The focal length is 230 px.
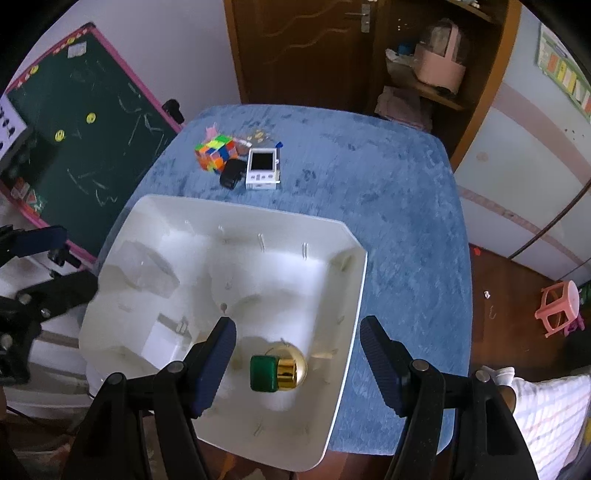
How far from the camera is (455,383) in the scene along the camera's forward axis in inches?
2.37

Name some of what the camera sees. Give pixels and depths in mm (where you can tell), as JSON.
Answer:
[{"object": "green cap", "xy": [272, 371], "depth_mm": 192}, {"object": "pink stool", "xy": [558, 307]}, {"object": "brown door", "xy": [303, 52]}]

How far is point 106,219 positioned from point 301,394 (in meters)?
0.60

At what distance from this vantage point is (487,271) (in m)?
0.97

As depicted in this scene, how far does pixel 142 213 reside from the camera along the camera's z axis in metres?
0.26

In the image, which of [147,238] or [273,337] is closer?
[273,337]

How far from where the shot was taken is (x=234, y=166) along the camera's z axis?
355 mm

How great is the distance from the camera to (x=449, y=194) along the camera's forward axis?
349 millimetres

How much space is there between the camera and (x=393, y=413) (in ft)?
0.69

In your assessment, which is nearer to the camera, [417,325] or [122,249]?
[122,249]

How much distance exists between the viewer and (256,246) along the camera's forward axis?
30.7 cm

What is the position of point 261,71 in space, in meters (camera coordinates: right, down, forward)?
(-0.234, -1.180, 1.040)

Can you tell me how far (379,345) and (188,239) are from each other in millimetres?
317

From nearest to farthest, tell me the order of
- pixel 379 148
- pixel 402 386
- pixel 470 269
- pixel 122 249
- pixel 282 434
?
pixel 402 386, pixel 282 434, pixel 122 249, pixel 470 269, pixel 379 148

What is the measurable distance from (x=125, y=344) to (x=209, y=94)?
129.4 centimetres

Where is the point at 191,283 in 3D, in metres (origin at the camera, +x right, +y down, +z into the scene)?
(-0.148, 0.031, 0.290)

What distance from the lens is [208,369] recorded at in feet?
0.25

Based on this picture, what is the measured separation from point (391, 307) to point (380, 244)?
9.0 cm
